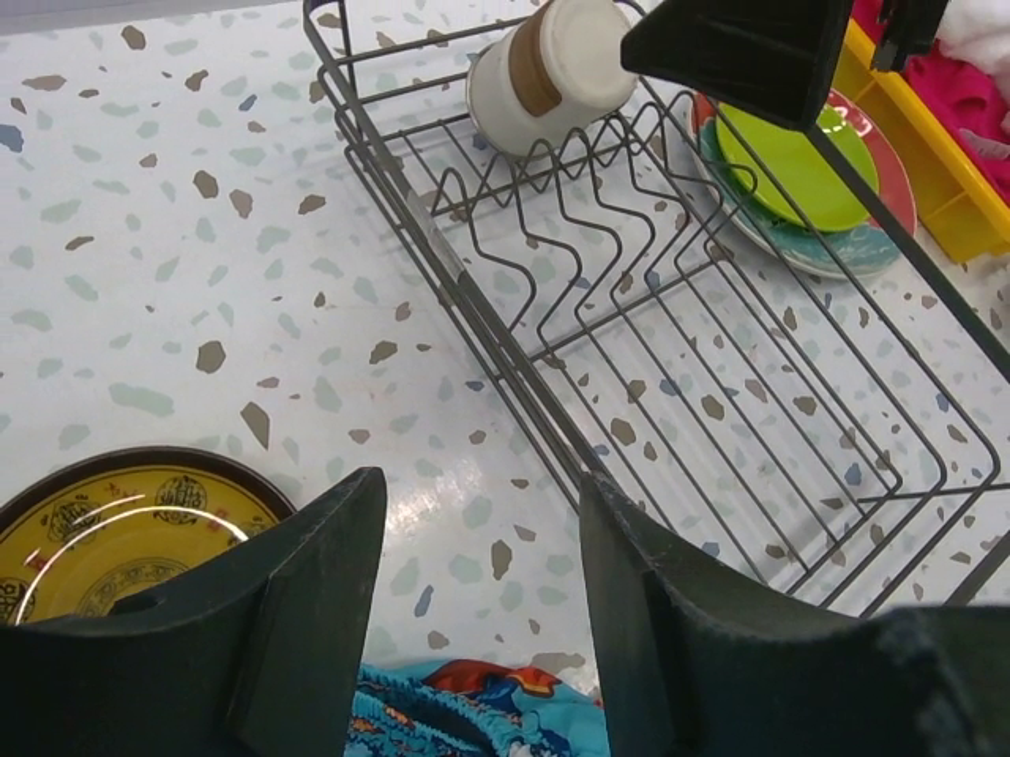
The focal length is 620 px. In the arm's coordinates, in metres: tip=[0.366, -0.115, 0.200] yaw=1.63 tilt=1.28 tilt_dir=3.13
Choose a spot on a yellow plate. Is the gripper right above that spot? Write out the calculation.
Yellow plate: at (128, 519)
Going straight down, the gripper lands at: (402, 579)
Offset right in the image ≈ -0.129 m
Offset up in the image ≈ 0.022 m
Image right, in the arm's axes = (cos(yaw), sin(yaw)) = (cos(1.63), sin(1.63)) = (-0.059, 0.998)
Image up, in the arm's axes = (-sin(yaw), cos(yaw)) = (-0.998, -0.059)
Move = offset right × image right + offset up × image up = -0.129 × (-0.059, 0.998) + 0.022 × (-0.998, -0.059) = (-0.014, -0.130) m
New position = tip + move = (0.366, -0.115) + (-0.014, -0.130) = (0.352, -0.245) m
Distance to move = √((-0.014)² + (-0.130)²) = 0.131 m
Lined up (within 0.02 m)? 0.131 ≥ 0.02, so no
